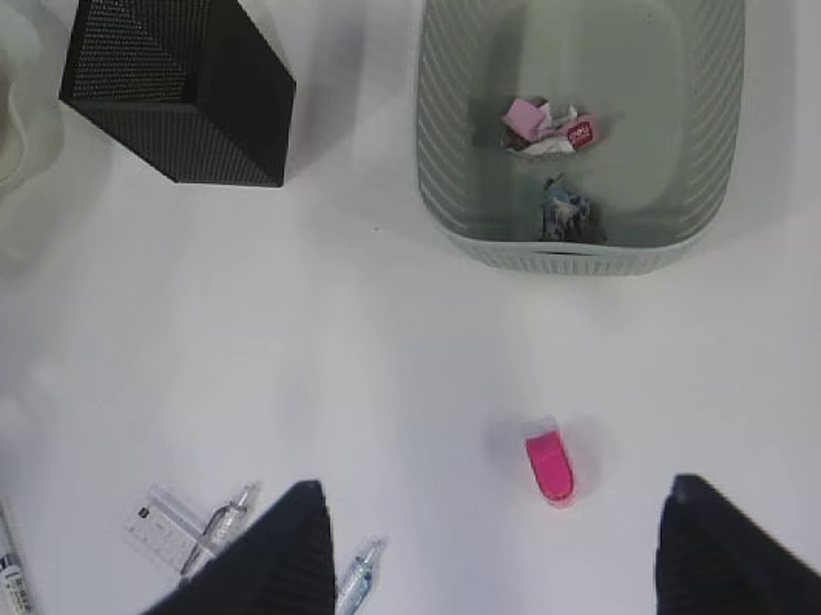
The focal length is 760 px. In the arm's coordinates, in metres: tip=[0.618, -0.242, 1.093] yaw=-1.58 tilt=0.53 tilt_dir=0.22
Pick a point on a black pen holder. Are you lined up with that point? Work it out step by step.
Black pen holder: pixel (178, 85)
Spot straight below the gripper: (550, 436)
Gap right in the image ≈ -0.228 m
Gap up in the image ≈ 0.217 m
Image right, in the arm's axes = (cos(yaw), sin(yaw)) = (cos(-1.58), sin(-1.58)) = (-0.009, -1.000)
Image up, in the arm's axes = (-sin(yaw), cos(yaw)) = (1.000, -0.009)
Move = gap right × image right + gap up × image up = -0.228 × (-0.009, -1.000) + 0.217 × (1.000, -0.009) = (0.219, 0.226) m
New position = tip + move = (0.618, -0.242) + (0.219, 0.226) = (0.837, -0.016) m
Distance to move = √(0.219² + 0.226²) = 0.315 m
Lined up (within 0.02 m)? 0.315 ≥ 0.02, so no
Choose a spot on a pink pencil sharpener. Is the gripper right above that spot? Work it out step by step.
Pink pencil sharpener: pixel (551, 467)
Spot straight below the gripper: (550, 436)
Gap right in the image ≈ 0.001 m
Gap up in the image ≈ -0.015 m
Image right, in the arm's axes = (cos(yaw), sin(yaw)) = (cos(-1.58), sin(-1.58)) = (-0.009, -1.000)
Image up, in the arm's axes = (-sin(yaw), cos(yaw)) = (1.000, -0.009)
Move = gap right × image right + gap up × image up = 0.001 × (-0.009, -1.000) + (-0.015) × (1.000, -0.009) = (-0.015, -0.001) m
New position = tip + move = (0.618, -0.242) + (-0.015, -0.001) = (0.603, -0.243) m
Distance to move = √((-0.015)² + (-0.001)²) = 0.015 m
Lined up (within 0.02 m)? 0.015 < 0.02, so yes
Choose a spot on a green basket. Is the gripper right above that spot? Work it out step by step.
Green basket: pixel (449, 185)
Spot straight below the gripper: (550, 436)
Gap right in the image ≈ -0.054 m
Gap up in the image ≈ 0.142 m
Image right, in the arm's axes = (cos(yaw), sin(yaw)) = (cos(-1.58), sin(-1.58)) = (-0.009, -1.000)
Image up, in the arm's axes = (-sin(yaw), cos(yaw)) = (1.000, -0.009)
Move = gap right × image right + gap up × image up = -0.054 × (-0.009, -1.000) + 0.142 × (1.000, -0.009) = (0.142, 0.053) m
New position = tip + move = (0.618, -0.242) + (0.142, 0.053) = (0.760, -0.189) m
Distance to move = √(0.142² + 0.053²) = 0.152 m
Lined up (within 0.02 m)? 0.152 ≥ 0.02, so no
